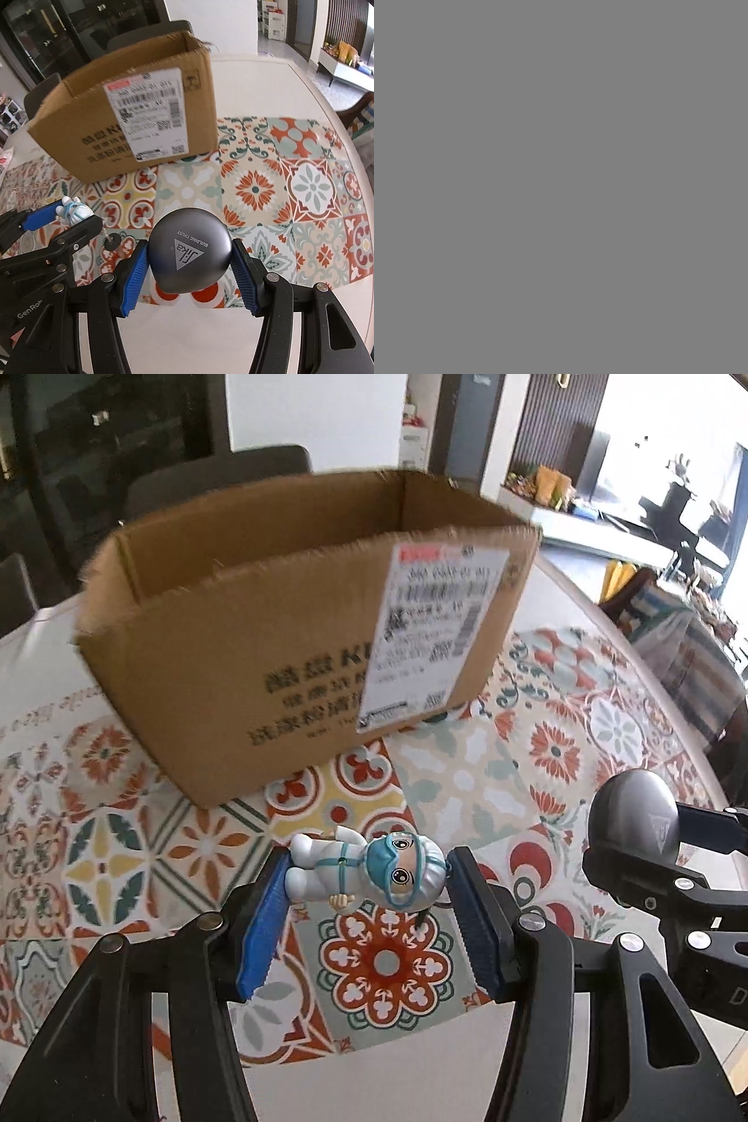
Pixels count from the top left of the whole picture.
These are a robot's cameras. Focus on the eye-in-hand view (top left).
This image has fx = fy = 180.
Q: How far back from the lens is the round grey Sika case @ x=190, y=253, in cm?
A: roughly 10 cm
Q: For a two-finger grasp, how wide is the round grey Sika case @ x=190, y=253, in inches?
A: roughly 2 in
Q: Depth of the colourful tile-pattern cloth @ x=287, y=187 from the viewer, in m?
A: roughly 0.22 m
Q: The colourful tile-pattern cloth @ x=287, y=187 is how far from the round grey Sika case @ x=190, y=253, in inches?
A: roughly 7 in
